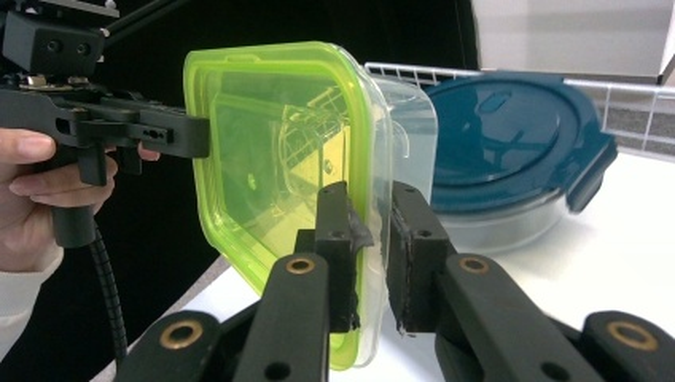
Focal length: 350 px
checking depth order, the surface at (483, 172) or the surface at (623, 29) nearer the camera? Return JSON.
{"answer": "surface at (483, 172)"}
Let me check the distance from the surface at (623, 29) to the surface at (483, 172). Use millimetres. Return JSON.
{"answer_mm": 1596}
Which one is more distant from the lens: the surface at (659, 185) or the surface at (167, 69)? Return JSON.
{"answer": "surface at (167, 69)"}
Give me the range from the camera to the surface at (185, 37). Use millimetres. Return JSON.
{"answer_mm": 1014}
